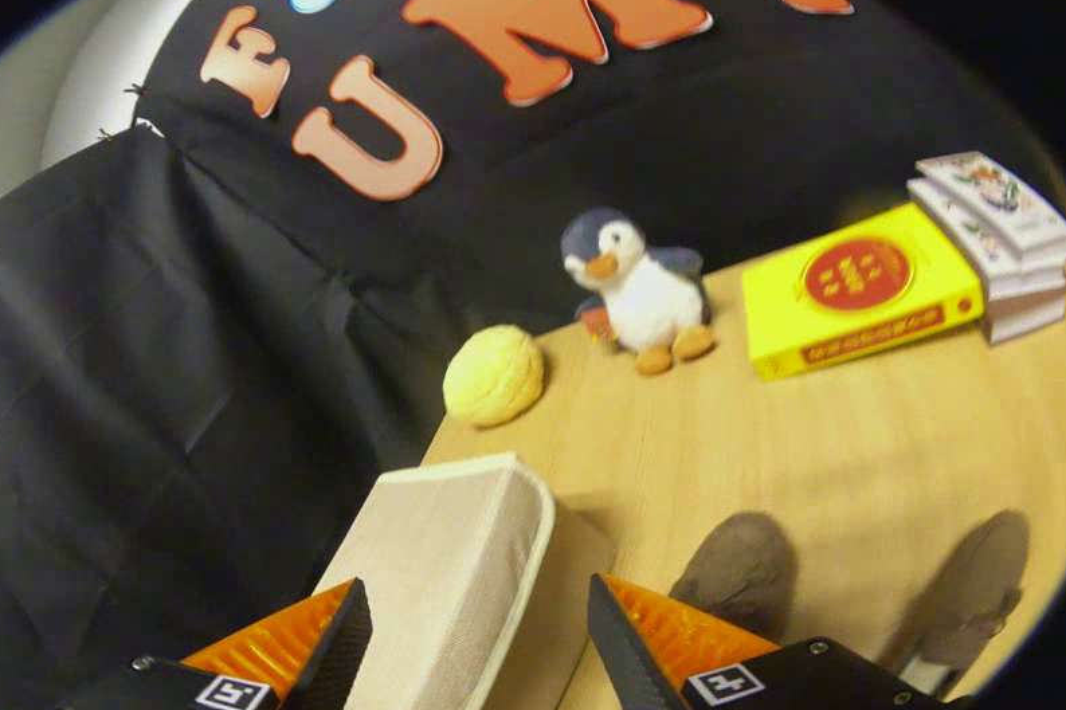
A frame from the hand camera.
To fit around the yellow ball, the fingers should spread 5.9 in.
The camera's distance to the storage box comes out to 10.0 in.
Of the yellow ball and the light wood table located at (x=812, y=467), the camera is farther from the yellow ball.
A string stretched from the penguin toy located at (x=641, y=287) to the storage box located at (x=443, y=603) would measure 17.5 in.
